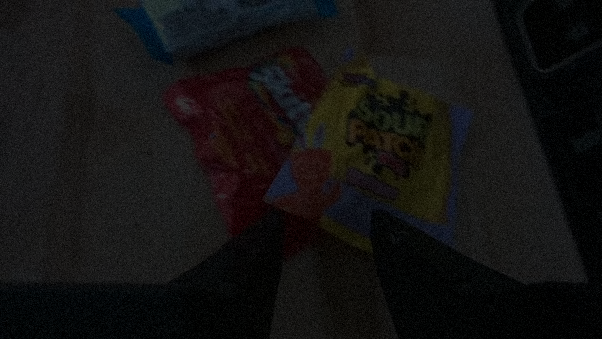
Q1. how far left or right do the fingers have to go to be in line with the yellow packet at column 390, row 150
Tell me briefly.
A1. Around 2.5 centimetres to the right.

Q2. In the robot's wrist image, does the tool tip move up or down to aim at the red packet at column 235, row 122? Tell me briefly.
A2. Direction: up.

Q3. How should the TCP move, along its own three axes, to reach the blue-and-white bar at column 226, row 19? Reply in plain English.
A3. Approximately 4.3 centimetres to the left, 7.3 centimetres up and 4.9 centimetres forward.

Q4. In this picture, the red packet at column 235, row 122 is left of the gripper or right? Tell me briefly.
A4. Hmm, left.

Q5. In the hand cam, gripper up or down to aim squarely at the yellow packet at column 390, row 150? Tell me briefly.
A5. Up from the camera's view.

